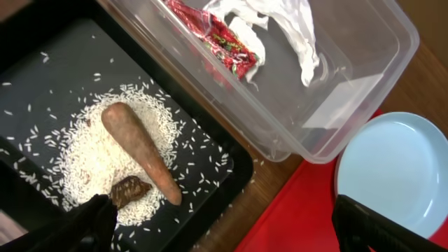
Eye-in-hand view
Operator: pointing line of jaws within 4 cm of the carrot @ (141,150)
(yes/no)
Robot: No
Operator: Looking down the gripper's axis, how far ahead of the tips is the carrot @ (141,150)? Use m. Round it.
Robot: 0.13 m
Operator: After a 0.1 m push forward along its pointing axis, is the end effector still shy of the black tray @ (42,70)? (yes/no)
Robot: Yes
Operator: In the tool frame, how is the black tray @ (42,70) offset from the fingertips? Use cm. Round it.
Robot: Left 19 cm, up 2 cm, forward 17 cm
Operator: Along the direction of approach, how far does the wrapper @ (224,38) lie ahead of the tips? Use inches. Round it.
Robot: 8 in
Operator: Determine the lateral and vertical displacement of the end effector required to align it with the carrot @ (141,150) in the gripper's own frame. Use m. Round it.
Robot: Left 0.08 m, down 0.05 m
